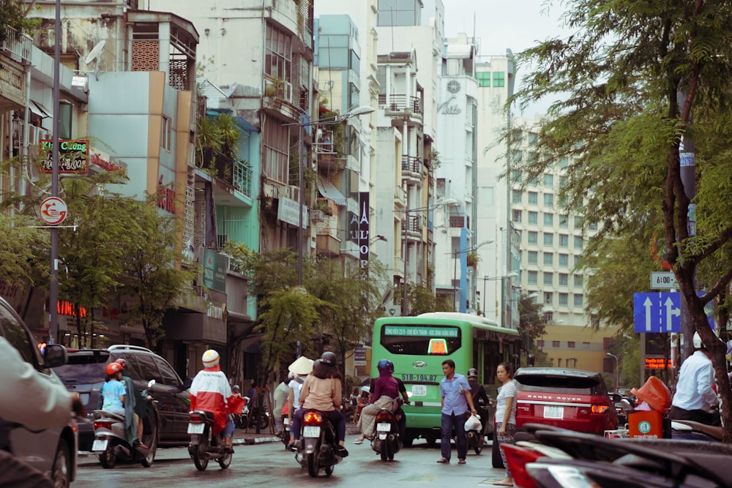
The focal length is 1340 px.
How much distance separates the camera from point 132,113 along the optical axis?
39844 mm

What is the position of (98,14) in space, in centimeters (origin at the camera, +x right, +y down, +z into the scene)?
(-847, -725, 4228)

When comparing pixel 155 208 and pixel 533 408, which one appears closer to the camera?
pixel 533 408

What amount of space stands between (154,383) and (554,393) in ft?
21.2

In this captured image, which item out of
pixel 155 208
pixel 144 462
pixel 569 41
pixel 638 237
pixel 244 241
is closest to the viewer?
pixel 569 41

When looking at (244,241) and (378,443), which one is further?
(244,241)

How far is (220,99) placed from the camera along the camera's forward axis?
2076 inches

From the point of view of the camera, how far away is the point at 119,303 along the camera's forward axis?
3734 cm

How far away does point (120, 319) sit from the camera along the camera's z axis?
114ft

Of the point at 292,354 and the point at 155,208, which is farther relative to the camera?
the point at 292,354

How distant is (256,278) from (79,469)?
30.7m

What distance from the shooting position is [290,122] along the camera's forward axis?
55.9 m

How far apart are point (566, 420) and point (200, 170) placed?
24.9m

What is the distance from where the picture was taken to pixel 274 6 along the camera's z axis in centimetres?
5434

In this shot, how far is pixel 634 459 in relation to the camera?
5.39 meters

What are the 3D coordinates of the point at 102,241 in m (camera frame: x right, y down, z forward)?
(-5.86, -0.05, 29.67)

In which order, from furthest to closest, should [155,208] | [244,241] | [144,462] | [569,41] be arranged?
1. [244,241]
2. [155,208]
3. [144,462]
4. [569,41]

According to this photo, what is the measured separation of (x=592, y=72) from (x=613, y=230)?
36.4ft

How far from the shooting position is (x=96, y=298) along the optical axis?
29391 mm

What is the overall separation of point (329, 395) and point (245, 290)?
32222mm

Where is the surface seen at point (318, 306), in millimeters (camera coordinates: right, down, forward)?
(-1770, 2361, 50094)

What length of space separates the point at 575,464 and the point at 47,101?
30894 mm

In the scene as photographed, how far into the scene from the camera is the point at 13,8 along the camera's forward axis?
24.2 m
